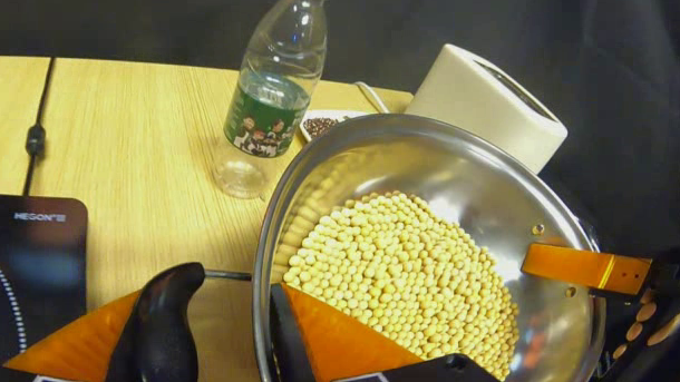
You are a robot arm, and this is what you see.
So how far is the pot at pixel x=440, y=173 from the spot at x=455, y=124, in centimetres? My estimate is 19.6cm.
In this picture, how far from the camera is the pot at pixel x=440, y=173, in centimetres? 29.4cm or so.
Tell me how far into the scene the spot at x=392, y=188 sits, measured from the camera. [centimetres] Its depth is about 28.4cm.
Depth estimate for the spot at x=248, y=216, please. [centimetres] The camera is 32.0cm from the spot at x=248, y=216.
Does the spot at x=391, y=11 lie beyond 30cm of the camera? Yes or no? yes
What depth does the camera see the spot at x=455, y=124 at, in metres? 0.458m, roughly.
